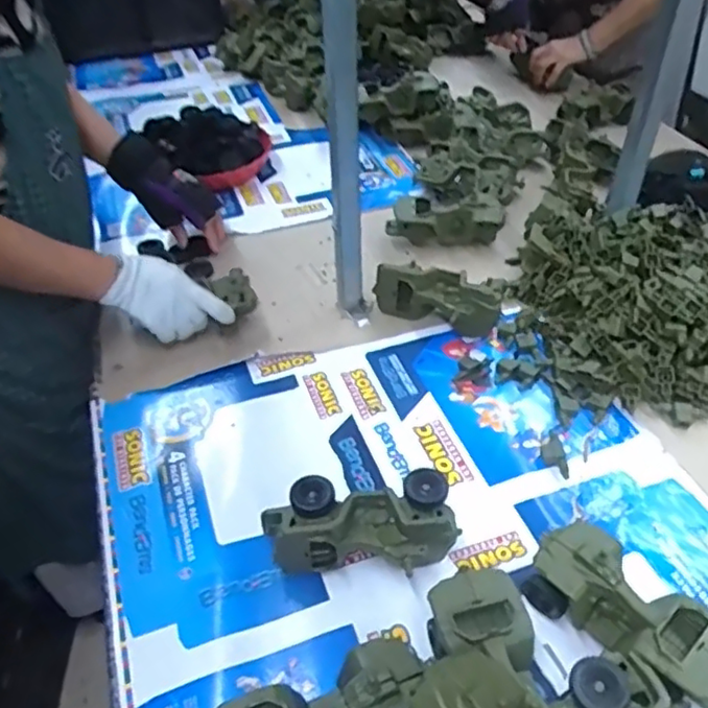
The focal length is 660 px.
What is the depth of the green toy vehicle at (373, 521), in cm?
66.6
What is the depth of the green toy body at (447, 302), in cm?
93.0
